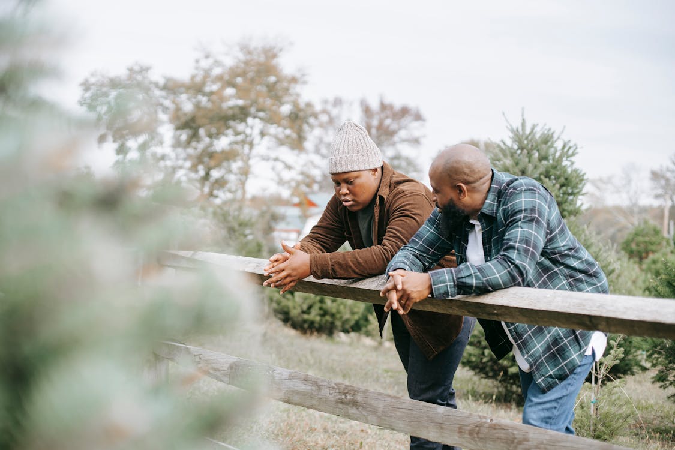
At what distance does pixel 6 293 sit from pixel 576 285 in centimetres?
234

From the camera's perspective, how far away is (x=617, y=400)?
4.73 metres

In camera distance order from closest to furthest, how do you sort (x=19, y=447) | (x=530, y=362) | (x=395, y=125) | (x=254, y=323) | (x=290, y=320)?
(x=19, y=447) < (x=254, y=323) < (x=530, y=362) < (x=290, y=320) < (x=395, y=125)

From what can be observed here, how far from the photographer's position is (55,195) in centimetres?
56

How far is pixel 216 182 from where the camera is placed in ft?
76.6

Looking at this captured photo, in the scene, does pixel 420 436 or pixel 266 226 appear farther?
pixel 266 226

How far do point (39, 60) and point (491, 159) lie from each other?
5.82 meters

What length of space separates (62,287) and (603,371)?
3.59 m

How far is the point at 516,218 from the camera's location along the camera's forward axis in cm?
236

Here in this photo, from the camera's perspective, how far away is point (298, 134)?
88.3 feet

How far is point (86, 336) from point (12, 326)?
0.07 m

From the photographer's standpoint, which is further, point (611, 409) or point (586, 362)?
point (611, 409)

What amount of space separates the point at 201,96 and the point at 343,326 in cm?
1784

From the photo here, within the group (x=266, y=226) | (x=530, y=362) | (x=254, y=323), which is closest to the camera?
(x=254, y=323)

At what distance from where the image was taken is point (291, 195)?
25.9m

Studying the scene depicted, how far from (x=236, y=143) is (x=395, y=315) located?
23.3 meters

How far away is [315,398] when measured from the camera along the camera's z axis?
279 centimetres

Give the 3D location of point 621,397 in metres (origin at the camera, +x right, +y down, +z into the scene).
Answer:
(2.53, 1.54, 5.21)

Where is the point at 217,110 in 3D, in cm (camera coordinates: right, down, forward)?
(-517, -493, 2519)

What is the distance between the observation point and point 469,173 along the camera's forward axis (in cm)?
248

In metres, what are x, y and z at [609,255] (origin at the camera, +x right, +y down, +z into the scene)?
(2.81, 0.32, 6.05)

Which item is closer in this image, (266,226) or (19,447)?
(19,447)

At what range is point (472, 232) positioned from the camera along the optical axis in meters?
2.73
